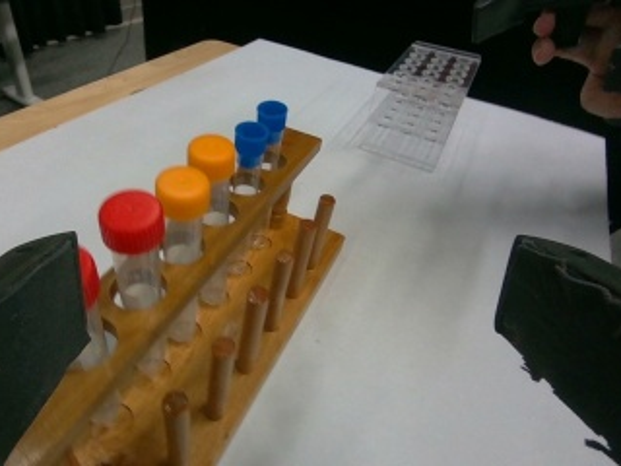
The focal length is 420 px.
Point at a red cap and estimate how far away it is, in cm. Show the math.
Position in the image: (130, 214)
Opposite edges: (99, 222), (163, 222)
Size in pixels = 163 - 99 = 64 px
Actual size ≈ 2.0 cm
Depth = focal length × actual size / size in pixels = 420 × 2.0 / 64 = 13.1 cm
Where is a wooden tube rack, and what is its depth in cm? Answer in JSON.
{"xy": [70, 441], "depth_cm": 13.1}
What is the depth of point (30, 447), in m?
0.124
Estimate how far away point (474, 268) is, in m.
0.322
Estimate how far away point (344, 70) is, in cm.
61.5
